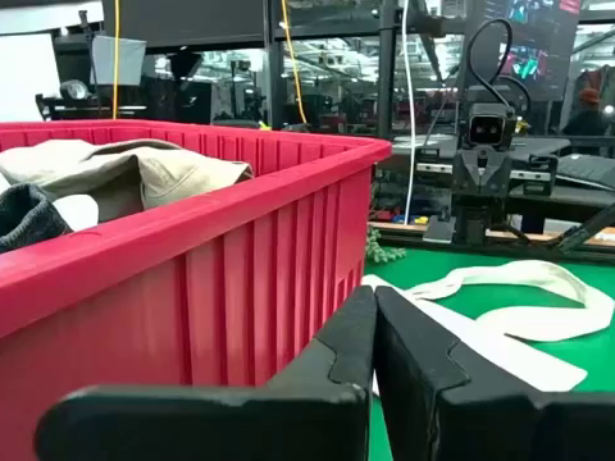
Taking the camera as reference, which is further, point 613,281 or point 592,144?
point 592,144

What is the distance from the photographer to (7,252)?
0.391 ft

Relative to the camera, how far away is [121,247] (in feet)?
0.452

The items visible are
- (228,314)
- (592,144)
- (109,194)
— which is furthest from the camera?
(592,144)

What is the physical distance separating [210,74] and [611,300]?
3.576 meters

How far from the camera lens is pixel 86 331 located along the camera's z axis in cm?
14.6

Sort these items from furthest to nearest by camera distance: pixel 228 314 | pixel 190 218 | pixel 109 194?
pixel 109 194, pixel 228 314, pixel 190 218

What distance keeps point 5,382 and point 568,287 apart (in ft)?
2.073

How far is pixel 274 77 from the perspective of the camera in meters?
3.267

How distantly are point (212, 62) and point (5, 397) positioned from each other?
149.22 inches

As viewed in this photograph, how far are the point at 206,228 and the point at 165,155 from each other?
0.295 metres

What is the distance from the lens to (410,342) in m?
0.073

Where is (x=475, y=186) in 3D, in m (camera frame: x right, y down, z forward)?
(0.219, -0.057, 0.530)

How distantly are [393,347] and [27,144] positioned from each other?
593 millimetres

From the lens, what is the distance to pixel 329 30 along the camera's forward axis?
323.2 cm

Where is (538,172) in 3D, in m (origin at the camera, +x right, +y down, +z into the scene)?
(0.312, -0.079, 0.544)

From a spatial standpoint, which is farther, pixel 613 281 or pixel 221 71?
pixel 221 71

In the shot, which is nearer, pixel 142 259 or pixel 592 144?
pixel 142 259

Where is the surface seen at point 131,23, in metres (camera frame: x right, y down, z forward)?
(-1.468, -1.728, 3.528)

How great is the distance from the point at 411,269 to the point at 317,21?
3.098 m

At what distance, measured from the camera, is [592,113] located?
3.126 metres

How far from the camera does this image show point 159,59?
362.4 cm

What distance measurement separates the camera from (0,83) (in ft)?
11.378
